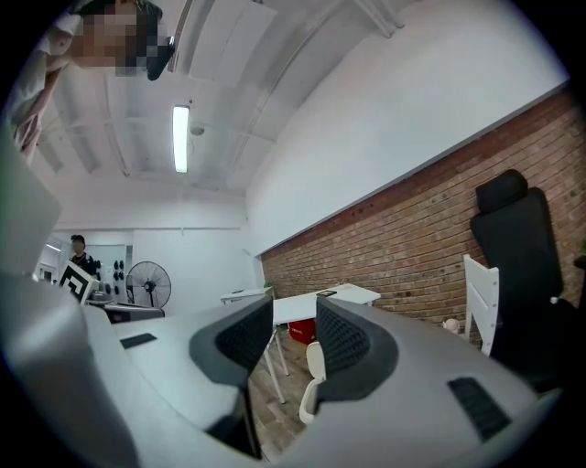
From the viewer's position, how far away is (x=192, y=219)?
2.49 meters

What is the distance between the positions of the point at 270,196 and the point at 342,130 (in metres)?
1.48

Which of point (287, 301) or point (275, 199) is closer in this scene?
point (287, 301)

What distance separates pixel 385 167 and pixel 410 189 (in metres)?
0.25

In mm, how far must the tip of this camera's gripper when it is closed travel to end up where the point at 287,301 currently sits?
1159

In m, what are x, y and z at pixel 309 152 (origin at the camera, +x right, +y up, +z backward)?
(0.159, 0.913, -1.436)

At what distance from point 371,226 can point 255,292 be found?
1.96 m

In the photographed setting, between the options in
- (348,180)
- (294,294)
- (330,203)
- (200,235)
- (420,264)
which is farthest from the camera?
(200,235)

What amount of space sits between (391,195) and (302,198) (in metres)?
0.93

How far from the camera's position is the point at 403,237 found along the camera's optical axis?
0.86m

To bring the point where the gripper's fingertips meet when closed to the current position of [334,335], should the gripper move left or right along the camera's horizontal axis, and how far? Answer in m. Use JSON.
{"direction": "right", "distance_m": 0.033}

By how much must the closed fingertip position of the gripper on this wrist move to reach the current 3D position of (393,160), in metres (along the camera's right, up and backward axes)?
(0.689, 0.548, -0.659)

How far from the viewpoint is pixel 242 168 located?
255.8 centimetres

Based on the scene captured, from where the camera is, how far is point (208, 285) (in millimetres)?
2279

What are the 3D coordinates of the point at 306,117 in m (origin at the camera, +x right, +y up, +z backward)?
(0.141, 1.454, -1.437)

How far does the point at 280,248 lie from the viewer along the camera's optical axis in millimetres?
2293

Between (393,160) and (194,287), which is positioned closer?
(393,160)

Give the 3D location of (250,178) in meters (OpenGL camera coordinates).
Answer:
(-1.016, 1.203, -2.908)

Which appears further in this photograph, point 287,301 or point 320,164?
point 320,164

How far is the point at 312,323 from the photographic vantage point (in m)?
1.60

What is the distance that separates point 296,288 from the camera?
1.95m

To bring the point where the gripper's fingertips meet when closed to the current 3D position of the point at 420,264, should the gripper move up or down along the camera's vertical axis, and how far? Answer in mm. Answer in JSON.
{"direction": "down", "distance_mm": 181}

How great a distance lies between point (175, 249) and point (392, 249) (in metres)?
3.29

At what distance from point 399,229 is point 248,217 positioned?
295.6cm

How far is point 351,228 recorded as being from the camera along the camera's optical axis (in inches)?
48.50

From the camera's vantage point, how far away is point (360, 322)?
0.06 m

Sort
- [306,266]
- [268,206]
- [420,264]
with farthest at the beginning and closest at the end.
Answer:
[268,206], [306,266], [420,264]
